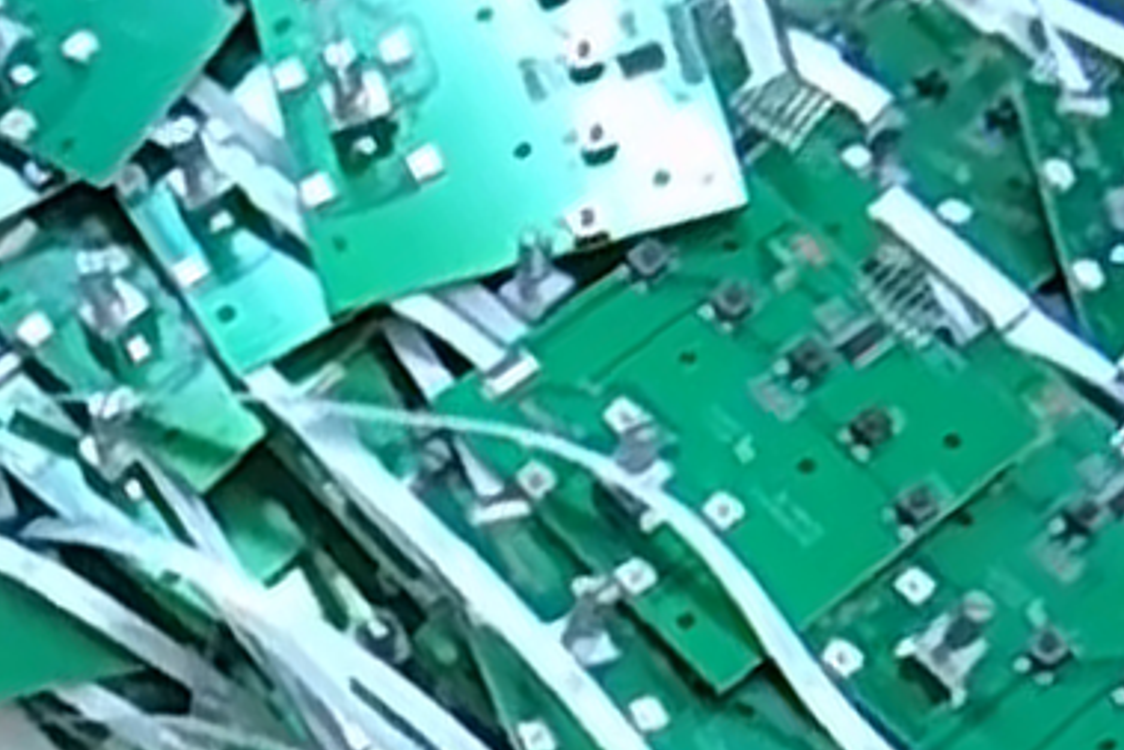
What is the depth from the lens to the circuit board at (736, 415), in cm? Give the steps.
Opposite edges: (661, 640), (1003, 353)
Physical span across the line of sight ≈ 7.9 cm
Span in the image = √((1003 - 661)² + (640 - 353)²) = 446 px
Focal length ≈ 2270 px
Distance from the camera = focal length · physical span / span in the image = 2270 · 7.9 / 446 = 40.2 cm
